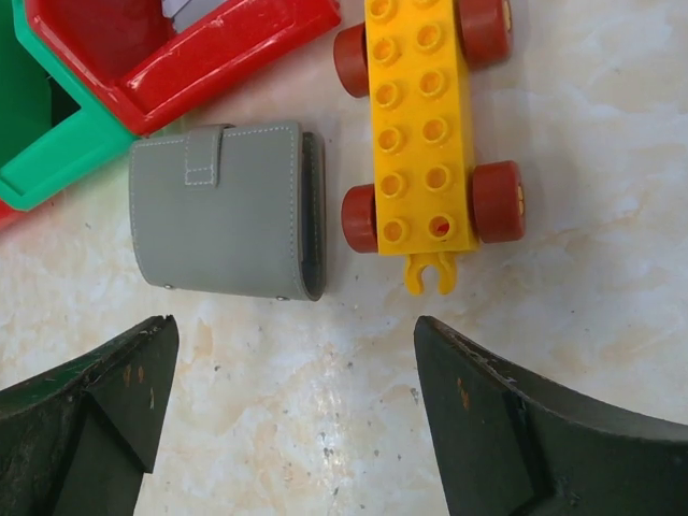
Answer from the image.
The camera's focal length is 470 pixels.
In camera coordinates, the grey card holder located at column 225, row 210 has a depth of 20.4 cm.
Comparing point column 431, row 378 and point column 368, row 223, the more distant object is point column 368, row 223.
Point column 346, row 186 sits 20.8 cm from the camera.
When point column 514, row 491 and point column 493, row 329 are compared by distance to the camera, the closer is point column 514, row 491.
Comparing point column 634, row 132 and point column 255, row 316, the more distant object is point column 255, row 316.
